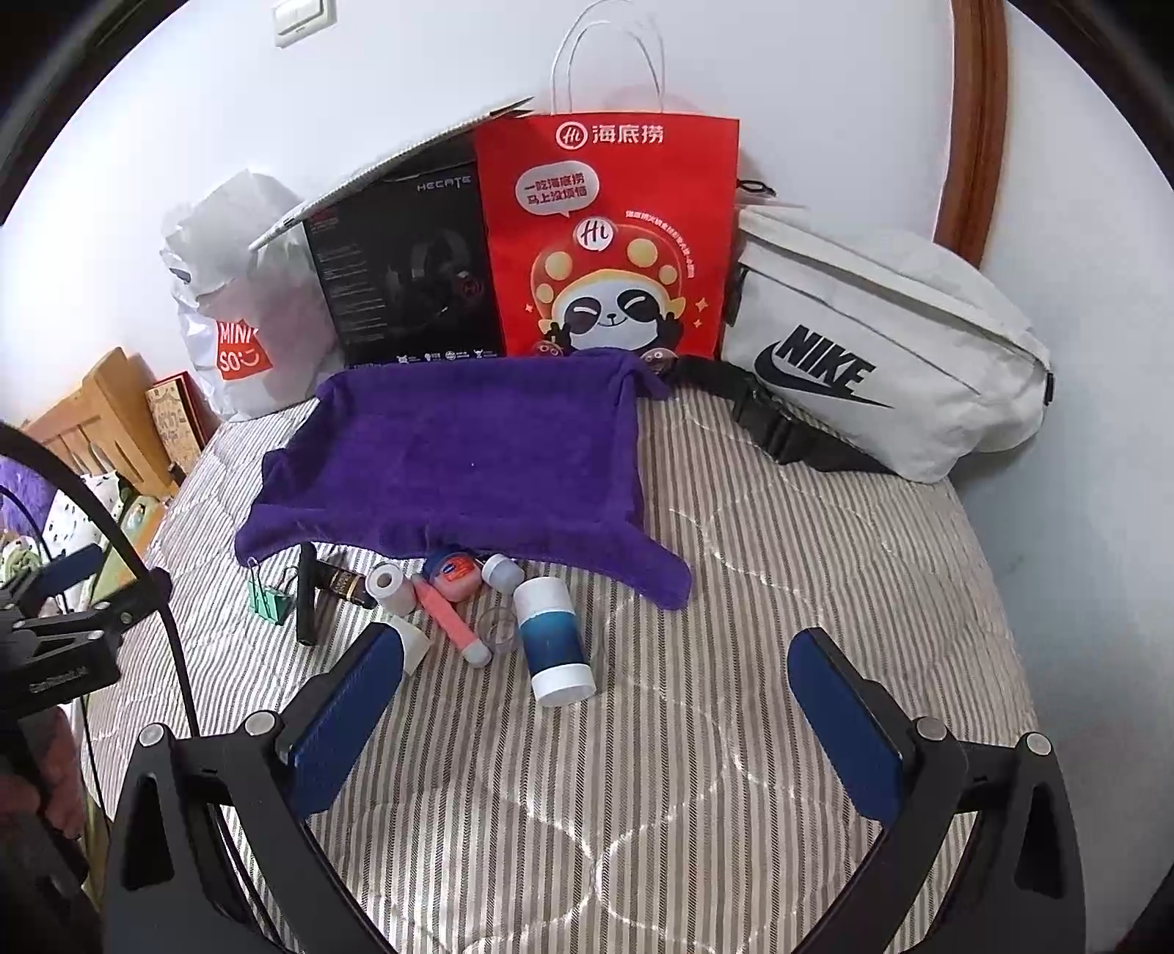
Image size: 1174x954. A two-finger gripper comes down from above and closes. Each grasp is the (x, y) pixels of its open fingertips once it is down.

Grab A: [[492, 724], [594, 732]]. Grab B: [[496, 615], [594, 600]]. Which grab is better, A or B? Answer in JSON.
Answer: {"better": "B", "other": "misses"}

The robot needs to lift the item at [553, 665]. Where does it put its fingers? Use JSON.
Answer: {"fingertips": [[510, 657], [598, 636]]}

